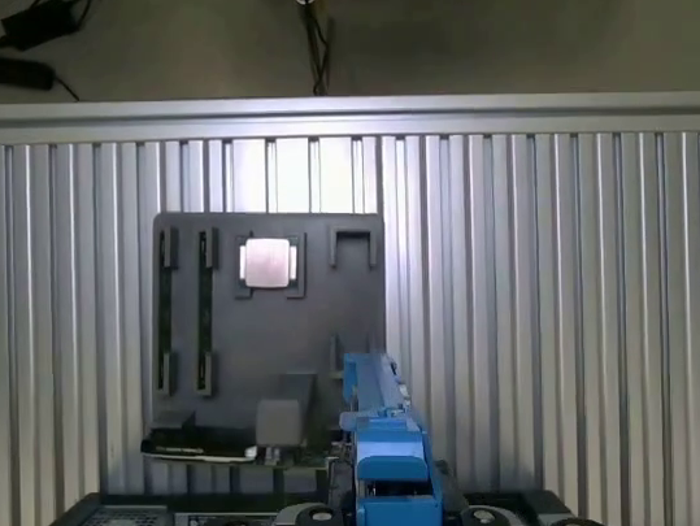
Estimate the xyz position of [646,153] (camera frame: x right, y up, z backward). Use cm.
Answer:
(27.3, 10.0, -47.0)

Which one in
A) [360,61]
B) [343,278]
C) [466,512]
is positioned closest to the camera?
[466,512]

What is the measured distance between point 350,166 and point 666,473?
402mm

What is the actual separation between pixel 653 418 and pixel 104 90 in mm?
1384

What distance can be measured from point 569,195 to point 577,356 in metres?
0.147

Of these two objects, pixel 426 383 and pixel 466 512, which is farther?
pixel 426 383

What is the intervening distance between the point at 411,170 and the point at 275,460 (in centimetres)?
27.1

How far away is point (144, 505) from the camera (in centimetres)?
44.0

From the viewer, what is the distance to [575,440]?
1.497ft

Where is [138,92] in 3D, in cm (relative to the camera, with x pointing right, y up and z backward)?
(-54.6, 43.9, -132.1)

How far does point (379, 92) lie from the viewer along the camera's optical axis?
4.329 feet

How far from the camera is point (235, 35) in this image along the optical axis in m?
1.335

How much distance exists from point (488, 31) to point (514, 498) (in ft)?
4.021

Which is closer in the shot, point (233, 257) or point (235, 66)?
point (233, 257)

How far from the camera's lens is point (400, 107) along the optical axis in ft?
1.535

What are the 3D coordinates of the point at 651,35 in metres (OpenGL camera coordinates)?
(0.792, 0.597, -1.347)

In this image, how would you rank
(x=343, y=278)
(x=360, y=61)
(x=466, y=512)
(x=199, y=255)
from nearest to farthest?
(x=466, y=512) → (x=199, y=255) → (x=343, y=278) → (x=360, y=61)

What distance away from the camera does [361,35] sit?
132.9cm

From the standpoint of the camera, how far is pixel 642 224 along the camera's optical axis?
468mm

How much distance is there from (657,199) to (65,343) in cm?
55.6

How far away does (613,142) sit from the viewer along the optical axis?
1.547 feet

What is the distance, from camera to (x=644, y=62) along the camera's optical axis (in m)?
1.341

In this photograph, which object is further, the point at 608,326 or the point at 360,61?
the point at 360,61
